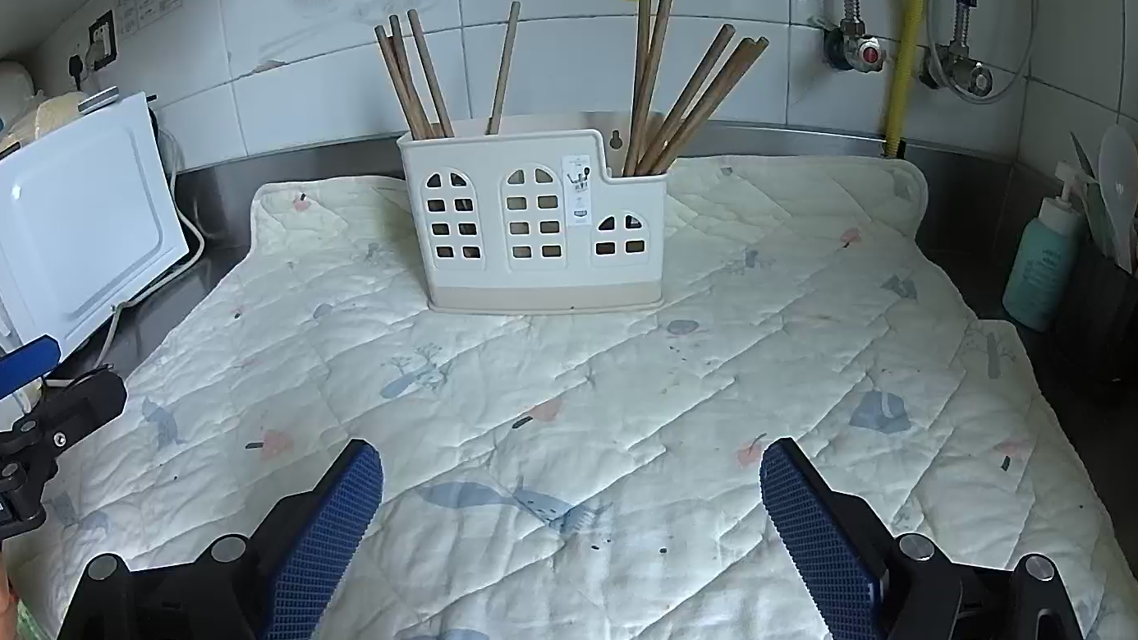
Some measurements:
What's the depth of the utensil holder near (525, 220) in this frame? Answer: 35.8 centimetres
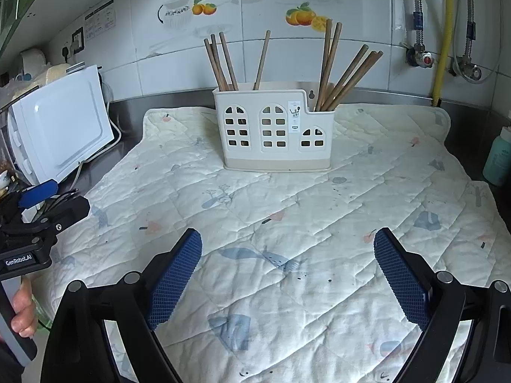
What's the depth of the utensil holder near (271, 128) in this frame? Answer: 35.8 centimetres
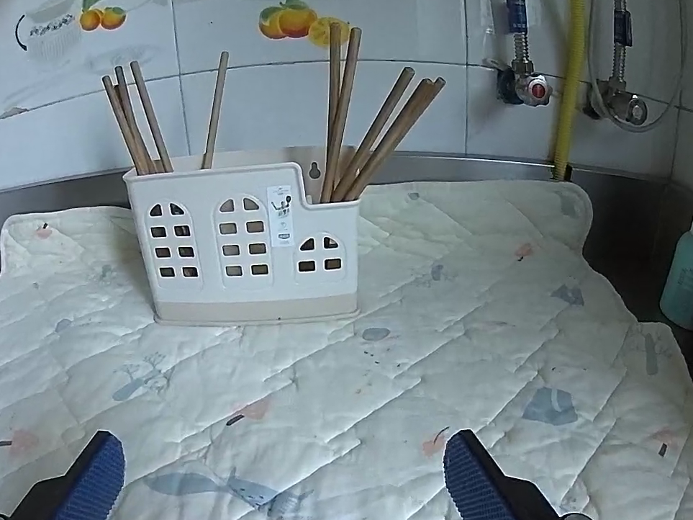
What's the depth of the utensil holder near (236, 244) in this frame? Answer: 36.0 centimetres
